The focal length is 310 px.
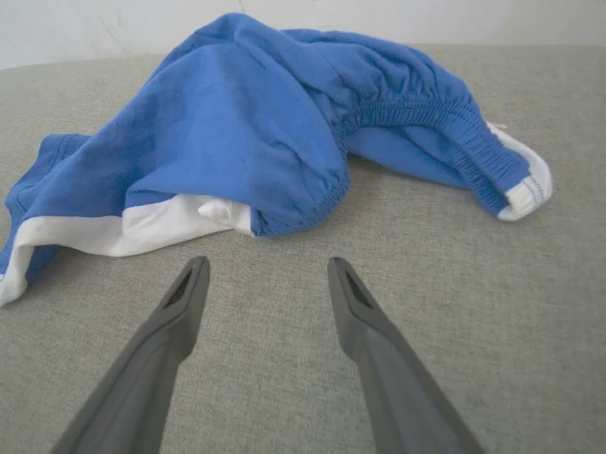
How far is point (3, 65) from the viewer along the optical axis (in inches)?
25.80

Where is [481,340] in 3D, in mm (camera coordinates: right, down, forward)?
(84, 54, 149)

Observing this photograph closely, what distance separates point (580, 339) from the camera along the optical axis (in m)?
0.146

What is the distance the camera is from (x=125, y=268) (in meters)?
0.187

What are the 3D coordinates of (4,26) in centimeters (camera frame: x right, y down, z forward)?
(-60.4, -41.3, 57.0)

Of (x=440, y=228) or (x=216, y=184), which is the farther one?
(x=440, y=228)

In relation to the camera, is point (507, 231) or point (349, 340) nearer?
point (349, 340)

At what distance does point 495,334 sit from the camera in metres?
0.150

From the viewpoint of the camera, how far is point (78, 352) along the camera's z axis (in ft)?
0.533

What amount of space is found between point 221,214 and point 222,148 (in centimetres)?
3.6

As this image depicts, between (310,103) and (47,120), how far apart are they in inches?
12.71

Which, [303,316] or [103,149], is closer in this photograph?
[303,316]

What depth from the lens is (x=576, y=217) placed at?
0.596 feet

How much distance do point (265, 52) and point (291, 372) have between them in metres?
0.167

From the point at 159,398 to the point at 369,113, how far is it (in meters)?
0.169

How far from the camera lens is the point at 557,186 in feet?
0.641

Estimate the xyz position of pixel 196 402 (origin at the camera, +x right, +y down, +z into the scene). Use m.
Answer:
(-0.053, 0.088, 0.144)

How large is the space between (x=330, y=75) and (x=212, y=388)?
168 mm

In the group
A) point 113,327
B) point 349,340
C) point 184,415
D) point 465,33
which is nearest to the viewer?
point 349,340

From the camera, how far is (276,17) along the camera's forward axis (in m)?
0.463

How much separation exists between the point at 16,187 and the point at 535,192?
34.1 centimetres

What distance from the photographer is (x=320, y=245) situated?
0.601 ft

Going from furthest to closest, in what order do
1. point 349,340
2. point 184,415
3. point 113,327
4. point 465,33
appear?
point 465,33 > point 113,327 > point 184,415 > point 349,340
